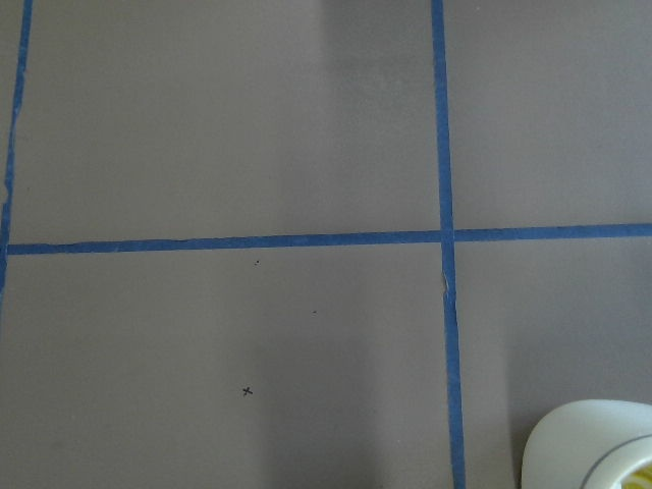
pixel (588,440) camera range: 28 centimetres
distance from pixel (148,418) to pixel (588,440): 33 centimetres
sensor-to-pixel (119,127) distance: 44 centimetres
pixel (334,44) z distance from camera: 42 centimetres
pixel (619,219) z distance from camera: 37 centimetres
